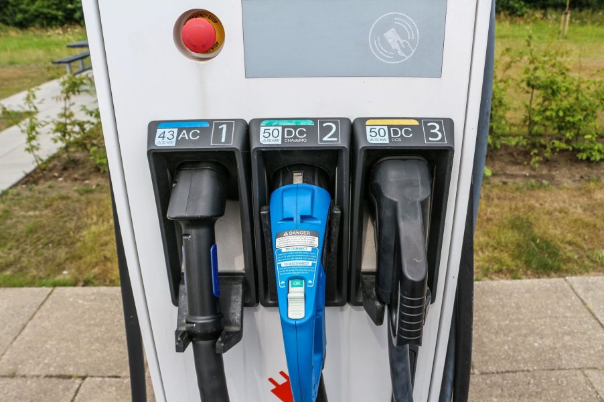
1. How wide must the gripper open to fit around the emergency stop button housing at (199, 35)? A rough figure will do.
7 cm.
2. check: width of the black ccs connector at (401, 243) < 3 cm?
No.
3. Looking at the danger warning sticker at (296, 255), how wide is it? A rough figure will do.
5 cm.
